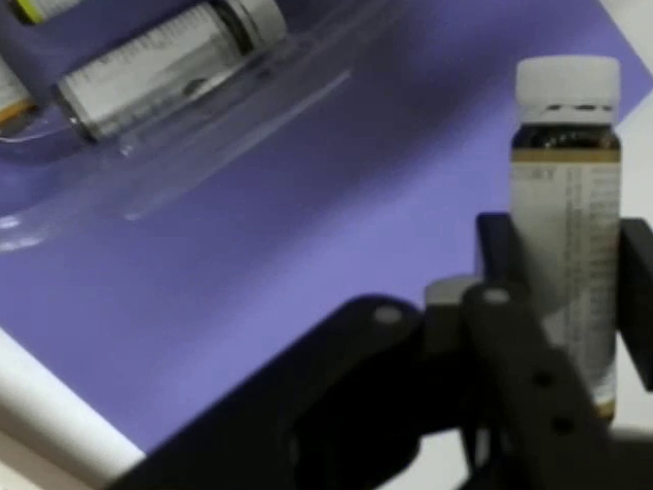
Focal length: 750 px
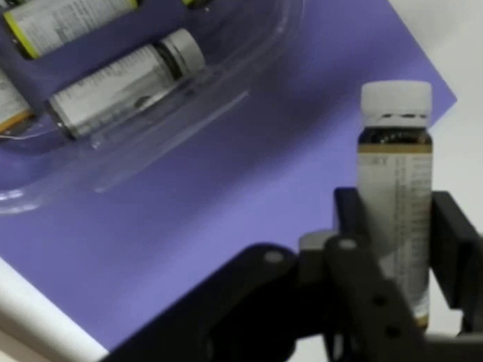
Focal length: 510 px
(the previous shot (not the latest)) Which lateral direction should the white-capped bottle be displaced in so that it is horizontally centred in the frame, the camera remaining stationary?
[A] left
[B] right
B
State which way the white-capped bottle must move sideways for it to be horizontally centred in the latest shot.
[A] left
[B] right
B
